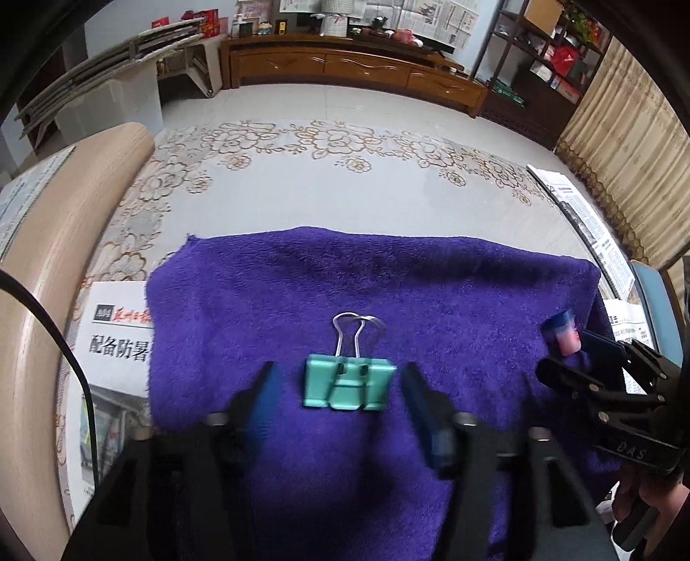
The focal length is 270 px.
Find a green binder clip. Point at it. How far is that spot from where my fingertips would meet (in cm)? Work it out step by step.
Where the fingertips would meet: pixel (340, 369), depth ≈ 13.1 cm
Green binder clip: pixel (336, 382), depth ≈ 12.1 cm
Forward = object depth - fingertip depth = 12.1 - 13.1 = -1.0 cm
Right of the fingertips ≈ -0.2 cm
Down from the fingertips ≈ 0.4 cm
Total distance = √(forward² + right² + down²) = √((-1.0)² + (-0.2)² + 0.4²) = 1.1 cm
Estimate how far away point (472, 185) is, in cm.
24.6
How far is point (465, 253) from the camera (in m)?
0.147
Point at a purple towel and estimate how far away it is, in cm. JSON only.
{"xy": [343, 486], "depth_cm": 10.8}
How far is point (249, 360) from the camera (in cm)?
12.6
